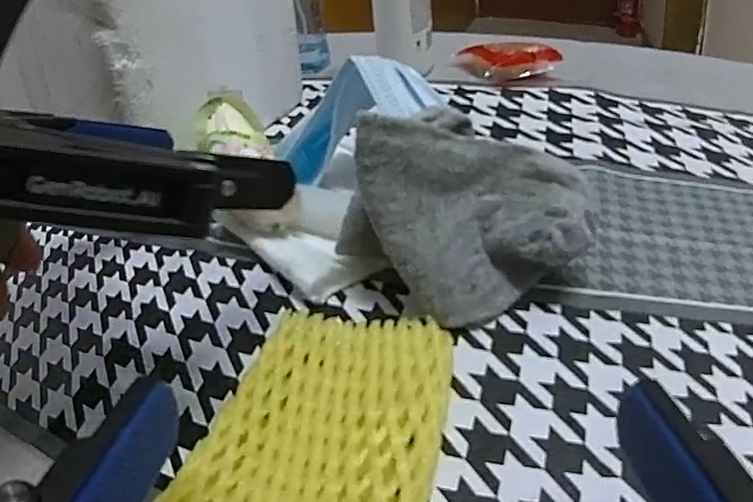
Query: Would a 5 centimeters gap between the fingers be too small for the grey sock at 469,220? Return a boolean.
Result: True
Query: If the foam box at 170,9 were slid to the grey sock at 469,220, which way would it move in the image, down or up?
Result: Down
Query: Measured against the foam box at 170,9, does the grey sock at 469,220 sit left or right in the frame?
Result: Right
